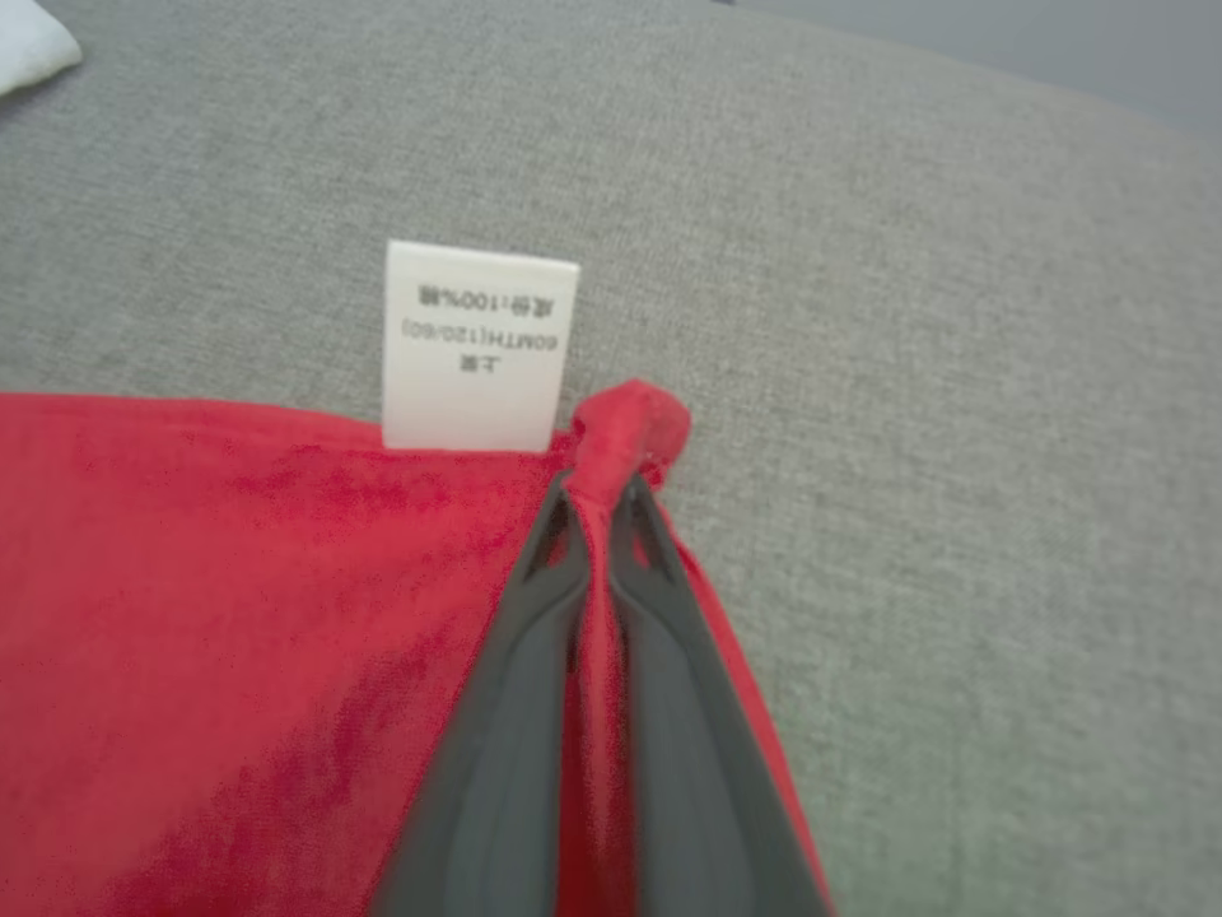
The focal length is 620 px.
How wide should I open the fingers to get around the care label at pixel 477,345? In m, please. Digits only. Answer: 0.025
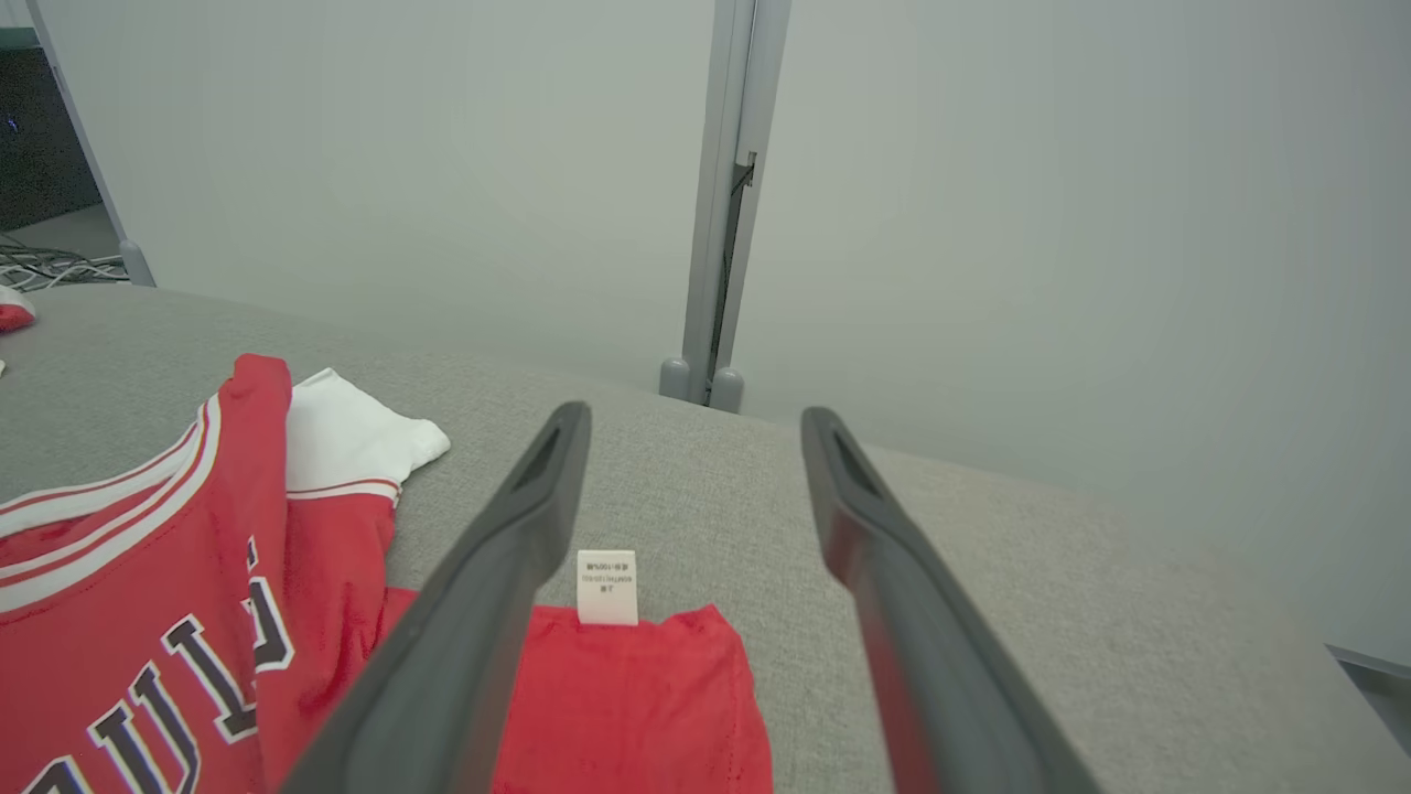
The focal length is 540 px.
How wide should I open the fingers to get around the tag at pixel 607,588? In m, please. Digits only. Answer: 0.025
